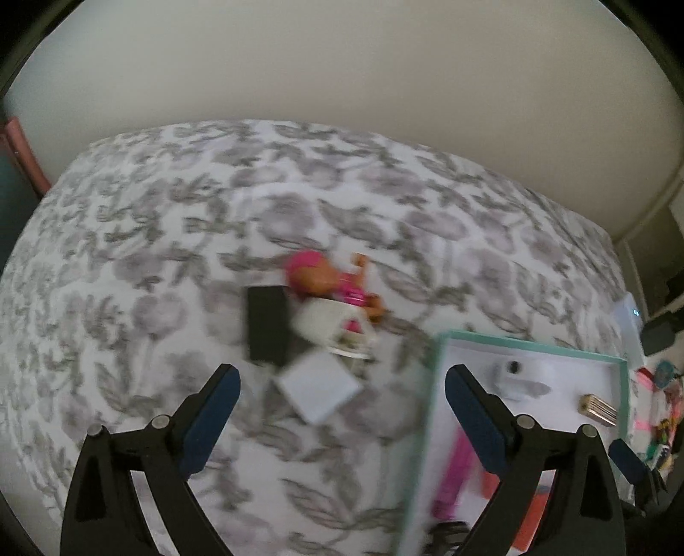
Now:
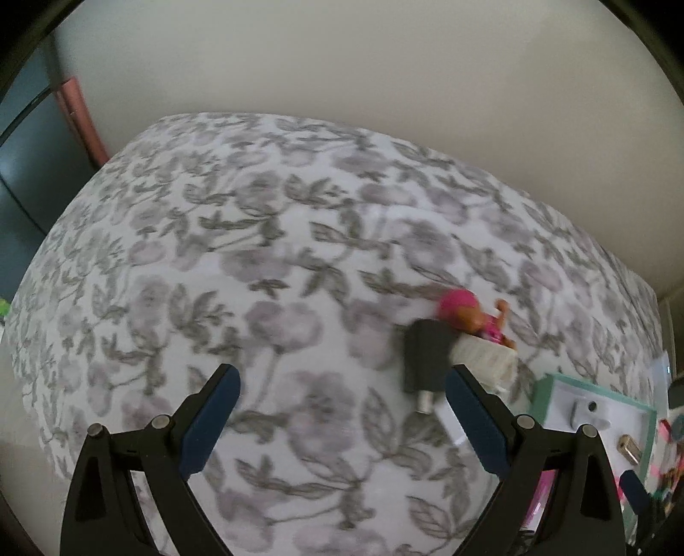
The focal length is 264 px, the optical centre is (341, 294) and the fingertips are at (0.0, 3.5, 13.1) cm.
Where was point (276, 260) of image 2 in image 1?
[152, 258]
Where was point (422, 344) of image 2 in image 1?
[253, 313]
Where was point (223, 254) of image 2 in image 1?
[117, 261]
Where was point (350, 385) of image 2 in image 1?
[209, 362]
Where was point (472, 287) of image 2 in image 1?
[338, 248]
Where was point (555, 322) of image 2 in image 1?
[456, 272]
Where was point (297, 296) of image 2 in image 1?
[168, 286]
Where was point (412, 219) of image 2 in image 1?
[276, 194]
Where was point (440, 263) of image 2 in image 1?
[300, 230]
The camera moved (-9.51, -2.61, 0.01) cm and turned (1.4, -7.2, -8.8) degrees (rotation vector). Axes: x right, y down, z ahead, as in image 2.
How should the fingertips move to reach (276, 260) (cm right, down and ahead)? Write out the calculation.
In image 1: (152, 258)
Lens distortion: too large to triangulate
Estimated depth: about 23.7 cm
Right of the camera: about -6.0 cm
Down from the camera: about -3.1 cm
From the fingertips = (right, down, depth) - fingertips = (-6.0, -3.1, 23.7) - (0.0, 3.5, 13.1) = (-6.0, -6.6, 10.6) cm
Between the fingers? no
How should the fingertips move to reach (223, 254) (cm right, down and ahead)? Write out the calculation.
In image 1: (117, 261)
Lens distortion: too large to triangulate
Estimated depth: about 24.0 cm
Right of the camera: about -11.7 cm
Down from the camera: about -3.9 cm
From the fingertips = (right, down, depth) - fingertips = (-11.7, -3.9, 24.0) - (0.0, 3.5, 13.1) = (-11.7, -7.4, 10.9) cm
Between the fingers? no
